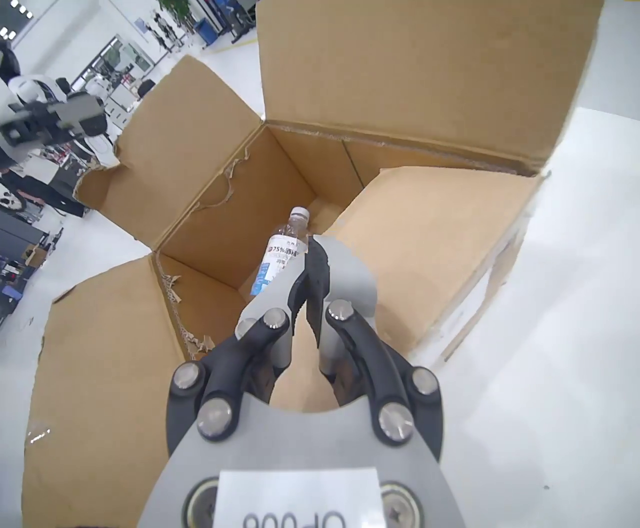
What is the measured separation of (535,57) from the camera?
9.6 centimetres

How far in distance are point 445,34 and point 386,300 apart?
0.152 m

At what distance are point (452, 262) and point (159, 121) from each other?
0.326 metres

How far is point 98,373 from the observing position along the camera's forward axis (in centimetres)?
18.8

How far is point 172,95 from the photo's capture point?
259mm

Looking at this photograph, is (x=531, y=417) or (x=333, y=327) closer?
(x=333, y=327)

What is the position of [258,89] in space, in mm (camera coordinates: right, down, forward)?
(-576, -1783, 2496)

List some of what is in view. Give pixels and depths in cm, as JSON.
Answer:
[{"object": "capped bottle", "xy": [282, 250], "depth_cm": 32.5}]

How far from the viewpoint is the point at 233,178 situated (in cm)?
32.7

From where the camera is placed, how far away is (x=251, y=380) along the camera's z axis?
72 millimetres

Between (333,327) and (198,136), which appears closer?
(333,327)

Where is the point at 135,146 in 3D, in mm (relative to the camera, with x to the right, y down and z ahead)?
(-202, -126, 265)

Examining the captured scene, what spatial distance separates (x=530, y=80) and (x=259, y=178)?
307 millimetres

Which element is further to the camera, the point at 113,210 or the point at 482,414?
the point at 113,210

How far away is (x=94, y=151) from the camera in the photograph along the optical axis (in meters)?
1.668

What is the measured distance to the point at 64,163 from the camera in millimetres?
3502

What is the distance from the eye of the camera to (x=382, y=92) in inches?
6.52

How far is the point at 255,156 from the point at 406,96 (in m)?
0.229
